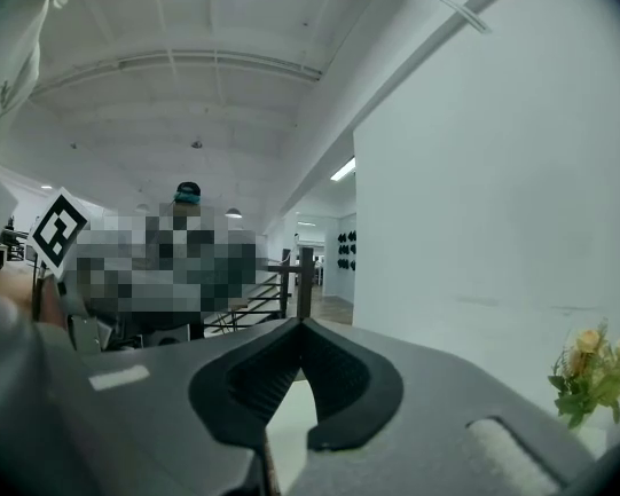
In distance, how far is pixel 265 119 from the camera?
2.586 m

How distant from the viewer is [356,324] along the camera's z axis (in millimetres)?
1000

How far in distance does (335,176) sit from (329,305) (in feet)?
9.419

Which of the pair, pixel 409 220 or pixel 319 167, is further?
pixel 319 167

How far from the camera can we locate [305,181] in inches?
85.80

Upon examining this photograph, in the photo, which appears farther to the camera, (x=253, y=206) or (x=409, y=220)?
(x=253, y=206)

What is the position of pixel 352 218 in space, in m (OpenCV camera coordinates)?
(1.089, -0.757, 4.352)

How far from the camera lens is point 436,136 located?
549 mm

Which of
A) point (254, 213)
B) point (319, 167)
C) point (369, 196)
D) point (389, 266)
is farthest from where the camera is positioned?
point (254, 213)

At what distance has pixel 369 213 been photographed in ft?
3.181

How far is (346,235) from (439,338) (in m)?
4.072

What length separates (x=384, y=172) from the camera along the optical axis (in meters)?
0.853

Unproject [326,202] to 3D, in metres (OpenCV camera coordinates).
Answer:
(0.443, -1.248, 4.627)

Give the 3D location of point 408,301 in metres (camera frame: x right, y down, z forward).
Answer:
(0.423, 0.234, 0.684)

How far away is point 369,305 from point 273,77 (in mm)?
2923

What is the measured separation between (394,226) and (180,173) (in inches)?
233.85

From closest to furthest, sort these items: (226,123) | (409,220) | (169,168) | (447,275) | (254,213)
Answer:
(447,275), (409,220), (226,123), (169,168), (254,213)

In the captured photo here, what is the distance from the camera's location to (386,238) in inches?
33.01

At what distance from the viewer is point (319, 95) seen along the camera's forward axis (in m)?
1.658

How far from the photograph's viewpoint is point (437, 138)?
0.545 m

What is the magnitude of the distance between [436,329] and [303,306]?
1732 millimetres

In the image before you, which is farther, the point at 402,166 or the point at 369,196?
the point at 369,196

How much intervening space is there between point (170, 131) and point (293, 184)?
9.894 ft
